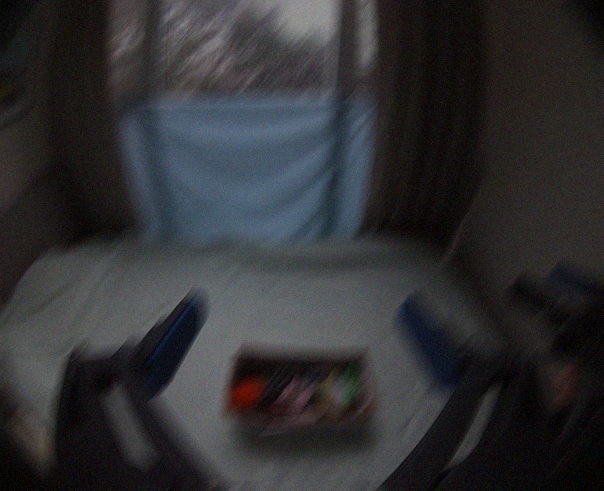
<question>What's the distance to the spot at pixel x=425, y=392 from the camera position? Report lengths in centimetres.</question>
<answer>~48.7 centimeters</answer>
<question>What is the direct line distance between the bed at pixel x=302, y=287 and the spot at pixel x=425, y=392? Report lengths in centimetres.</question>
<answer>~55.2 centimeters</answer>
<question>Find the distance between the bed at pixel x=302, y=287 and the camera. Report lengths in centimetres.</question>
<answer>~81.5 centimeters</answer>
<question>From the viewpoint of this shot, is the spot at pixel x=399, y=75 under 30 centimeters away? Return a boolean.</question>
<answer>false</answer>
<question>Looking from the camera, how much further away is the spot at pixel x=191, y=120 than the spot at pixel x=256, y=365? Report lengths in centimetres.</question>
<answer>~34.7 centimeters</answer>
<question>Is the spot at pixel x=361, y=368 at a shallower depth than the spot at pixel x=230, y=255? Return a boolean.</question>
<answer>true</answer>
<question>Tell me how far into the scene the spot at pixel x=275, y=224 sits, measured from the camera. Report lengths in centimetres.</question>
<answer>~117.1 centimeters</answer>
